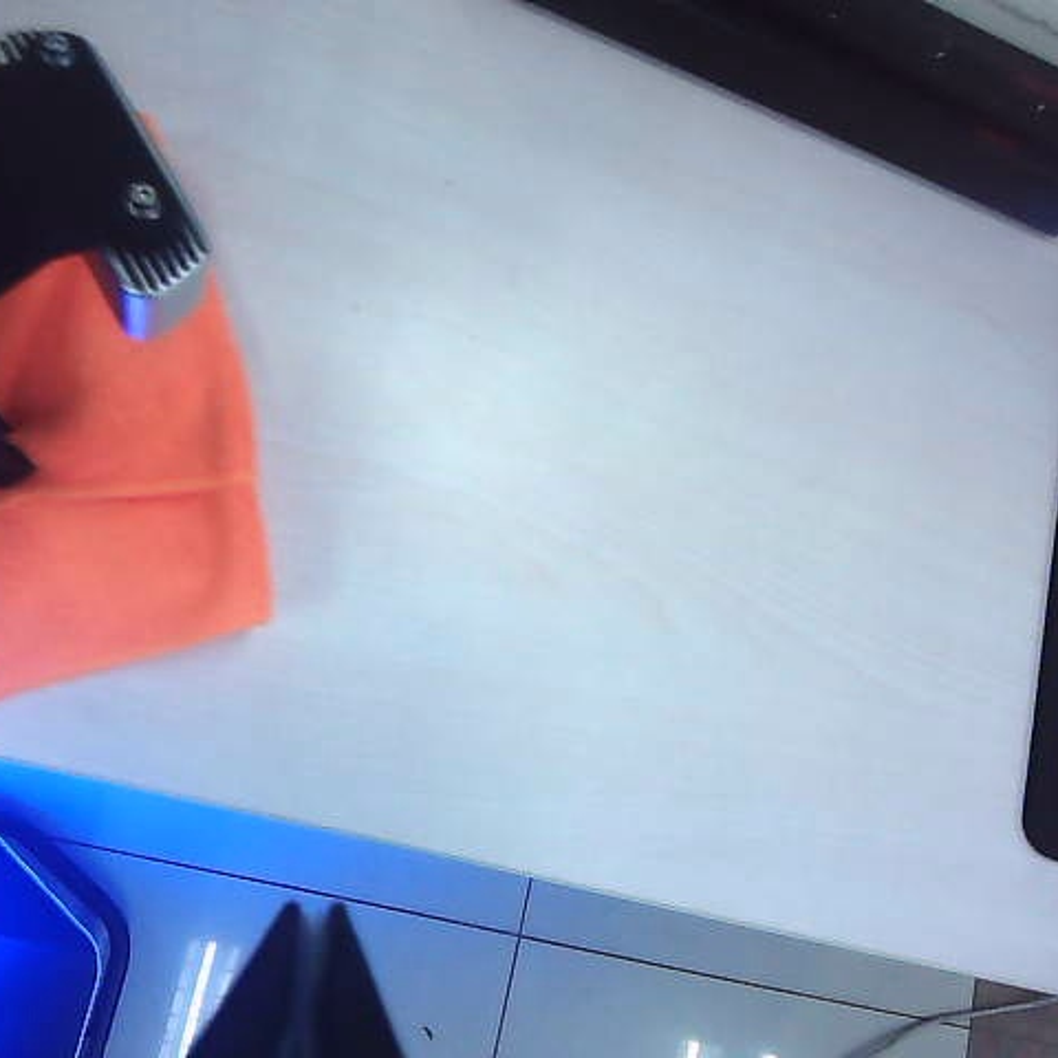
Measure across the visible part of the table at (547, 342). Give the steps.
Physical span: about 31.6 cm
Opposite edges: (434, 848), (613, 48)
Span in the image = sqrt((613 - 434)^2 + (848 - 48)^2) = 820 px
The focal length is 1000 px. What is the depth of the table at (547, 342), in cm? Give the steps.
Distance = focal length * physical span / span in the image = 1000 * 31.6 / 820 = 38.5 cm
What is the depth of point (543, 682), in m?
0.363
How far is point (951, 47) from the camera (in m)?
0.387
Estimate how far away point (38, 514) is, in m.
0.319
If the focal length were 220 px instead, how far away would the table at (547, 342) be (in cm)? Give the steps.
Distance = focal length * physical span / span in the image = 220 * 31.6 / 820 = 8.5 cm
